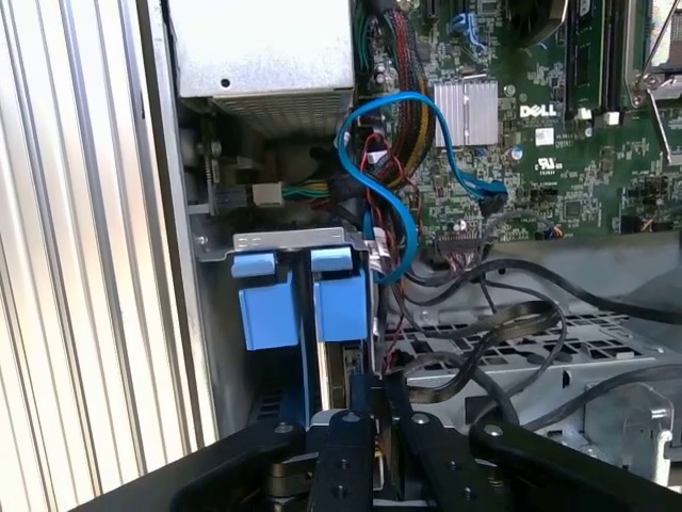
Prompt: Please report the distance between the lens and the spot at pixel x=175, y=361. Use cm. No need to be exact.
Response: 33 cm

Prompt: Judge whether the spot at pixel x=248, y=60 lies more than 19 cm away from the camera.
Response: no

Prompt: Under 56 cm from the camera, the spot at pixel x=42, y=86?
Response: yes

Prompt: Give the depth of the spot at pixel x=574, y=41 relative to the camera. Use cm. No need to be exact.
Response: 28 cm

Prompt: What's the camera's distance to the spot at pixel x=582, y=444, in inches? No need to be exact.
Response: 10 in

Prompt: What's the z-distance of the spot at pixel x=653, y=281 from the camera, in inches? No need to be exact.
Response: 11 in

